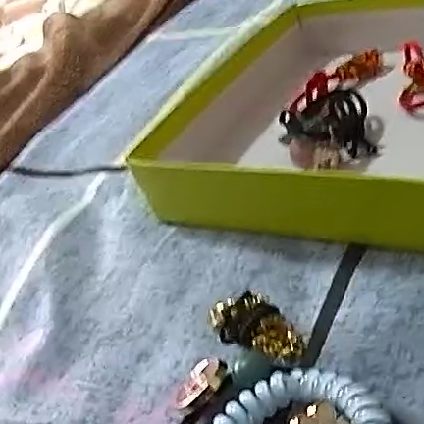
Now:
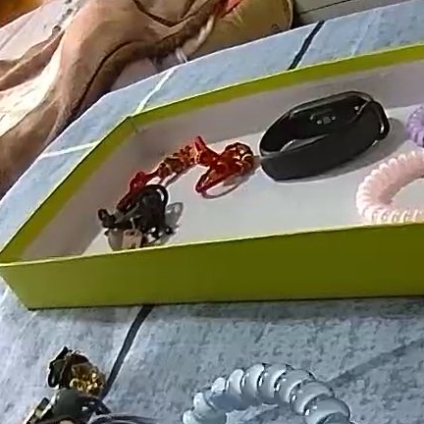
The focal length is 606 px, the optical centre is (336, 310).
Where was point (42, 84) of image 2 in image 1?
out of view
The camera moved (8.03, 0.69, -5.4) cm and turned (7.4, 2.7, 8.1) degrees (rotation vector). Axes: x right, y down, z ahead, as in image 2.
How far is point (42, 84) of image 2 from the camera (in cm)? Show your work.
In image 1: out of view, so can't triangulate
Depth by eye ≈ 115.4 cm
